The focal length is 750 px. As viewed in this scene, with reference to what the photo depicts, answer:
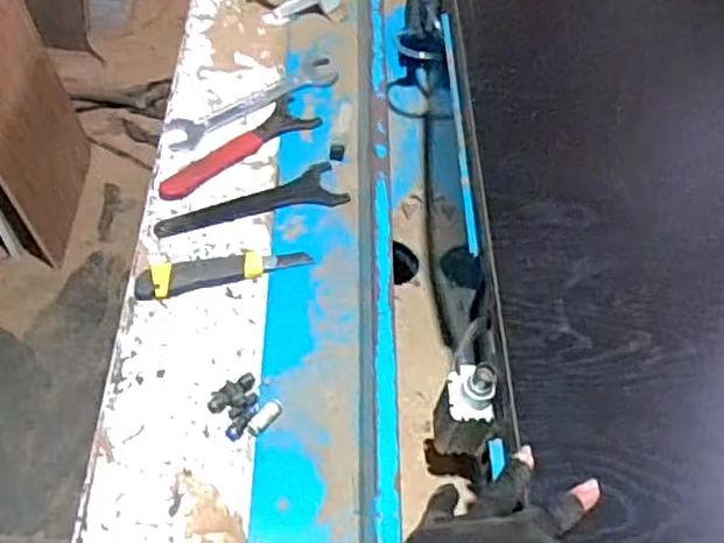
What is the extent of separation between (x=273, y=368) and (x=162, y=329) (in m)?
0.133

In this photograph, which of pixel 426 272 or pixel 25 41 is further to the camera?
pixel 25 41

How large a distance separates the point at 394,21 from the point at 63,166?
0.916 meters

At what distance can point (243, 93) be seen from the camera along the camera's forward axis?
1.040 metres

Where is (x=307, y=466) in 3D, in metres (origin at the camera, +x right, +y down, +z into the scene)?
(-0.055, 0.193, 0.743)

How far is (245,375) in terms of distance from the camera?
783mm

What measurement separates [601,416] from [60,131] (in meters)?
1.480

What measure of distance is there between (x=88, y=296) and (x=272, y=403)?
40.53 inches

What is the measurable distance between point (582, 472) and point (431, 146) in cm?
70.5

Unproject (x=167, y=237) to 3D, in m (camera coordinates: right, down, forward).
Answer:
(-0.232, -0.041, 0.885)

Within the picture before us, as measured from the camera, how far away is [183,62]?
106.8cm

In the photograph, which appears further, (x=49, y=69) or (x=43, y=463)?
(x=49, y=69)

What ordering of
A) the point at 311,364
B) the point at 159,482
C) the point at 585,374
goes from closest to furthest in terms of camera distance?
the point at 585,374, the point at 159,482, the point at 311,364

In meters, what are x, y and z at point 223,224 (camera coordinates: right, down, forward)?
(-0.169, -0.057, 0.908)

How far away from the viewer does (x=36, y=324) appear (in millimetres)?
1597

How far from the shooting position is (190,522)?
702 millimetres

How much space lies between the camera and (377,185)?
2.638ft

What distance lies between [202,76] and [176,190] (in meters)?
0.214

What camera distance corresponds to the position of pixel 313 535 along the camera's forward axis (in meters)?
0.708

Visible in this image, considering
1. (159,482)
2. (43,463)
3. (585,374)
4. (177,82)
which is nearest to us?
(585,374)

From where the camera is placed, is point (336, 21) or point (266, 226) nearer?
point (266, 226)

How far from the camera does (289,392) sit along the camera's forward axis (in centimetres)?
78.1

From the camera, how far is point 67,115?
5.747ft
